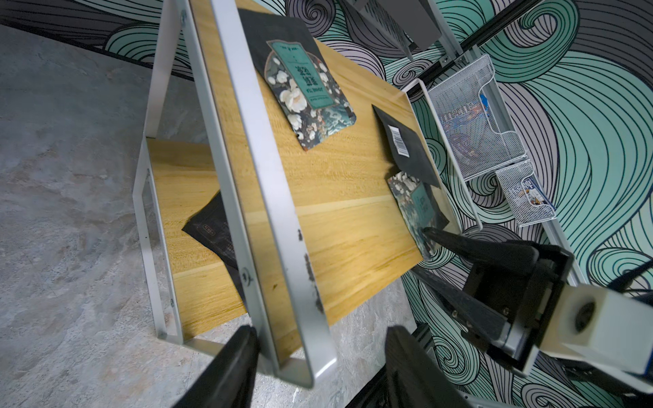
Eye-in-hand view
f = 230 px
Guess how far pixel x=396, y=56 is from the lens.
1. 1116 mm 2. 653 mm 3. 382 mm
2
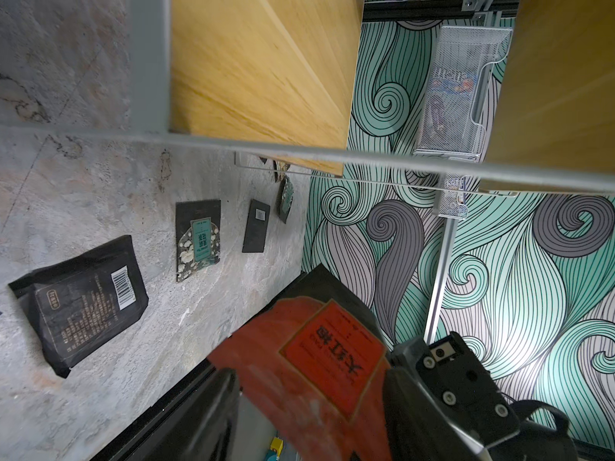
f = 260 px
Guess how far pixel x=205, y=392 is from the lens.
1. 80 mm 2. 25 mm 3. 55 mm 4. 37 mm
1
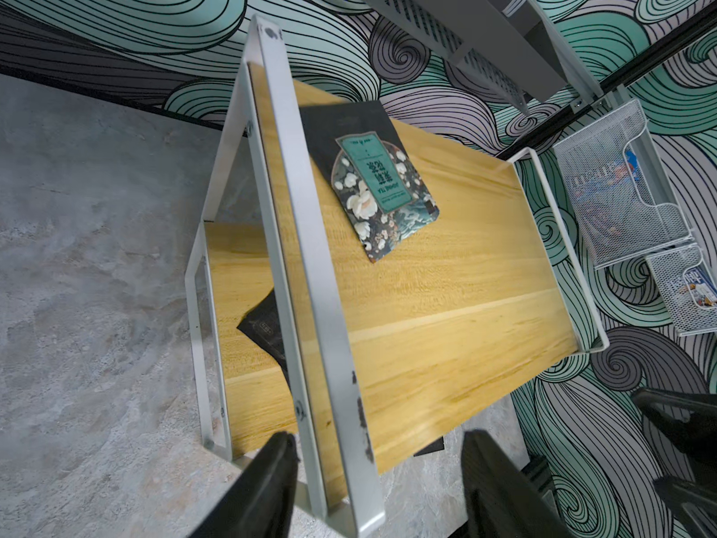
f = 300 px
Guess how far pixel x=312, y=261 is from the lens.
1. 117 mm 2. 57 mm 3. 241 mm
1
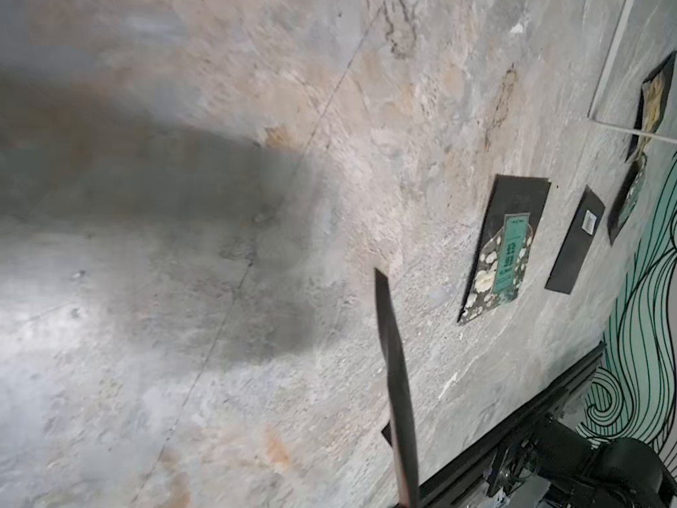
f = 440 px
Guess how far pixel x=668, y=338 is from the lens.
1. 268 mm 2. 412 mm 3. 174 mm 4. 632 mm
4
